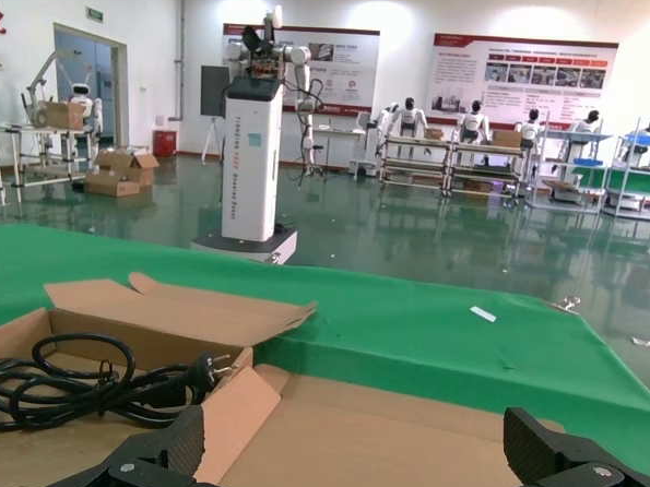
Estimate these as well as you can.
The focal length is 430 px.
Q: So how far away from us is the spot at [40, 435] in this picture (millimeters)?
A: 359 mm
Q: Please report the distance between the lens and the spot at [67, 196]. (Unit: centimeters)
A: 449.0 cm
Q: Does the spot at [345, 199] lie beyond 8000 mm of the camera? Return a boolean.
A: False
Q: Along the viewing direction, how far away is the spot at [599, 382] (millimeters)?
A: 503 mm
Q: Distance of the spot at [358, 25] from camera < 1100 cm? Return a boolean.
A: True
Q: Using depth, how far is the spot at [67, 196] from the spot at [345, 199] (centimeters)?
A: 308.0 cm
